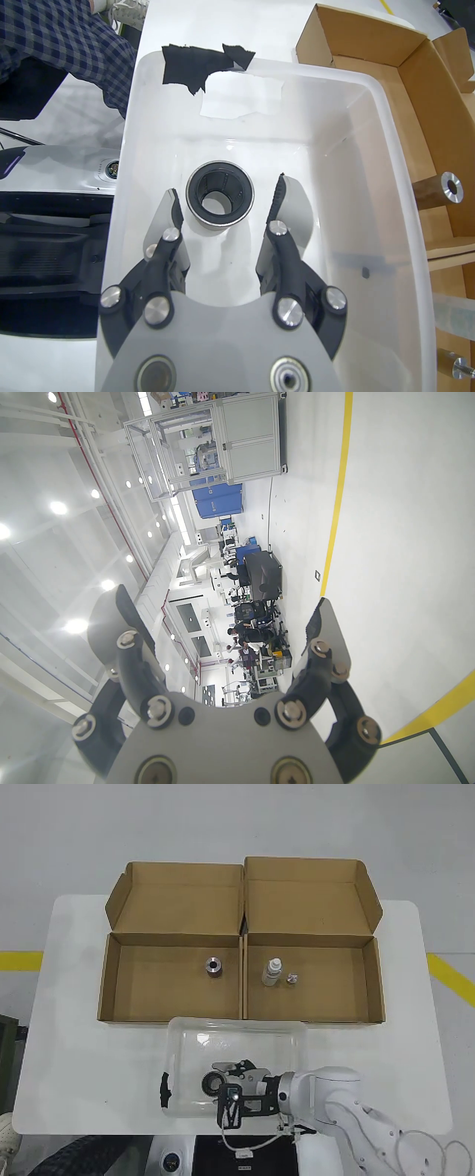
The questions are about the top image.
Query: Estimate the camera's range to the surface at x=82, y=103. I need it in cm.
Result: 82.7 centimetres
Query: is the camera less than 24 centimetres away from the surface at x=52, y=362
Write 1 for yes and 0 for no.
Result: 0
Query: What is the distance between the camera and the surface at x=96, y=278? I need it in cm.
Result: 44.7 centimetres
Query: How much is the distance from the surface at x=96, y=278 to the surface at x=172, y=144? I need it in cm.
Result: 46.2 centimetres
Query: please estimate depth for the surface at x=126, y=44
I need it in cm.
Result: 39.3 centimetres
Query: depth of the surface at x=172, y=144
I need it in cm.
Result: 21.4 centimetres
